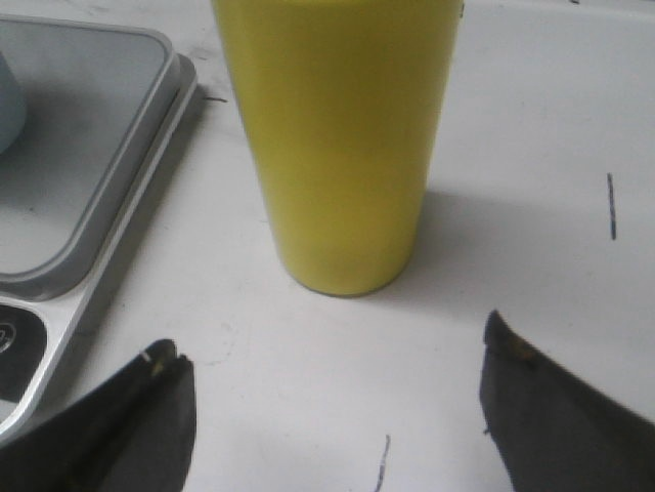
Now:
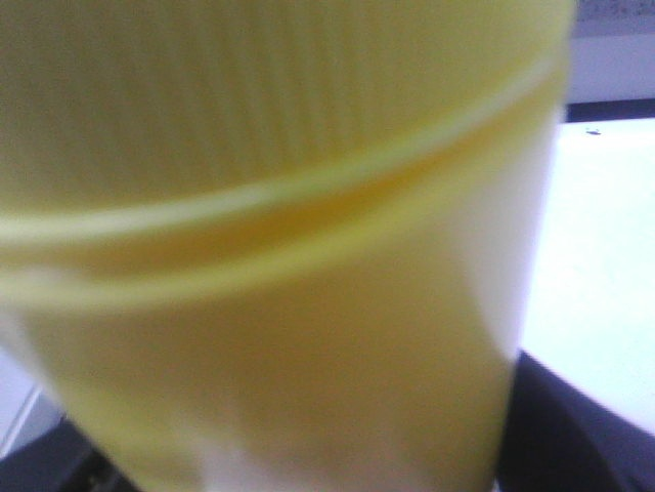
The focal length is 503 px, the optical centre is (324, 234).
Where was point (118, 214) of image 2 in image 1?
out of view
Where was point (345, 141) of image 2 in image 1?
out of view
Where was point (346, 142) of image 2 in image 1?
out of view
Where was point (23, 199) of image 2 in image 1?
out of view
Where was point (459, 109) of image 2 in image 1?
out of view
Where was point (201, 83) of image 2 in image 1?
out of view
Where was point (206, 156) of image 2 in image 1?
out of view
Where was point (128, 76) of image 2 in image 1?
out of view
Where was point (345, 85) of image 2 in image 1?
out of view
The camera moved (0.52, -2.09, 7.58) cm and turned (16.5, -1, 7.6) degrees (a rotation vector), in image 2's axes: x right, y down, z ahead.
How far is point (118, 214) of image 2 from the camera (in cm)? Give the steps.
Same point in image 1: out of view, so can't triangulate
Estimated depth ~ 6.3 cm
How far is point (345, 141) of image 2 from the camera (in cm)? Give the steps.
Same point in image 1: out of view, so can't triangulate
Estimated depth ~ 13.3 cm
